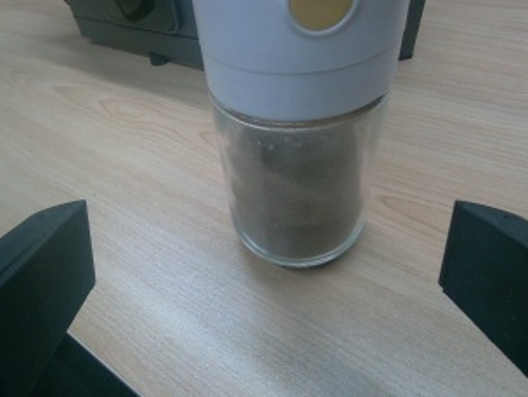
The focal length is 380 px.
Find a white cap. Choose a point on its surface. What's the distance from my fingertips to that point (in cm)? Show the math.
Where the fingertips would meet: pixel (262, 217), depth ≈ 11.2 cm
White cap: pixel (302, 37), depth ≈ 8.5 cm
Ahead = object depth - fingertip depth = 8.5 - 11.2 = -2.7 cm
Right of the fingertips ≈ 0.7 cm
Down from the fingertips ≈ -4.3 cm
Total distance = √(ahead² + right² + down²) = √((-2.7)² + 0.7² + (-4.3)²) = 5.1 cm
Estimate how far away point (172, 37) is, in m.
0.29
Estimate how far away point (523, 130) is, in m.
0.21
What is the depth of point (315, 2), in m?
0.08
